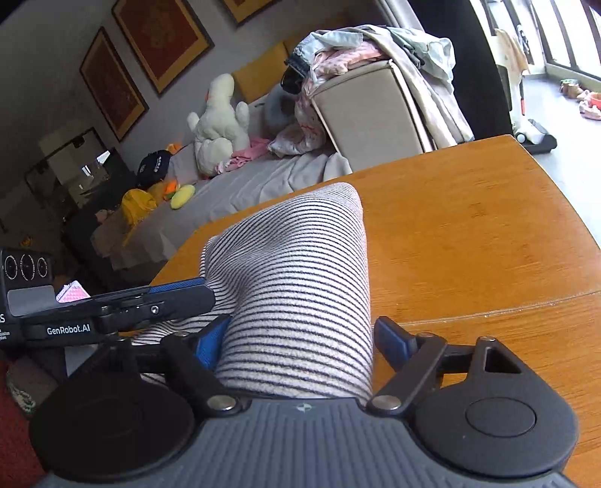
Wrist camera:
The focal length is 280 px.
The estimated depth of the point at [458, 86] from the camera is 83.2 centimeters.
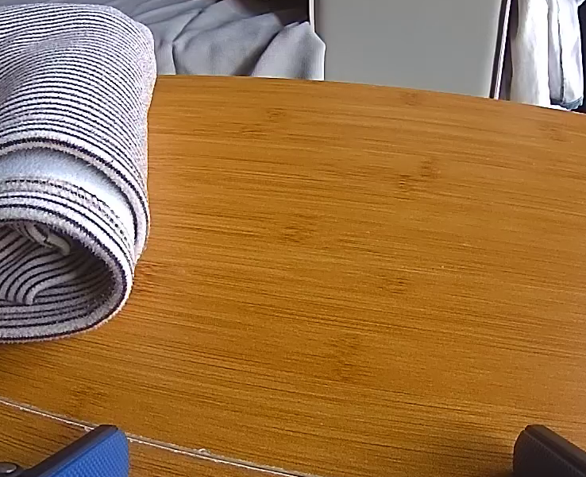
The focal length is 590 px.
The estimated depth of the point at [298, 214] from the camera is 24.4 centimeters.
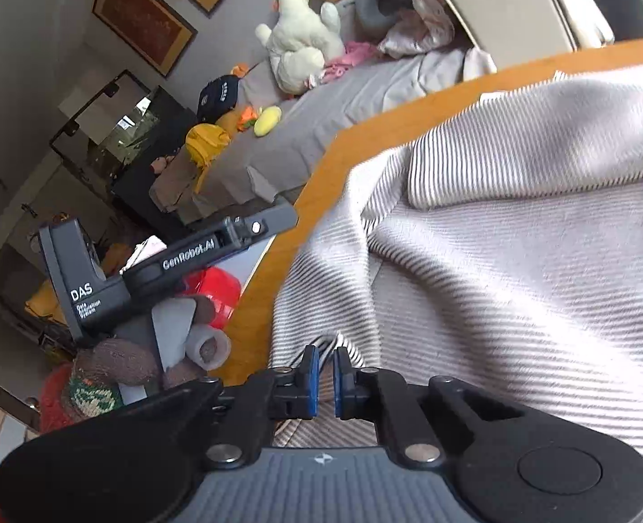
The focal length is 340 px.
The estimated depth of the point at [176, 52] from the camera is 204.1 centimeters.
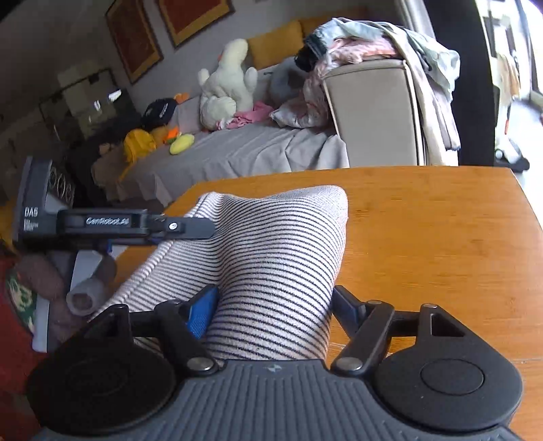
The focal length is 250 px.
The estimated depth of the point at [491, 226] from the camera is 18.1 centimeters.
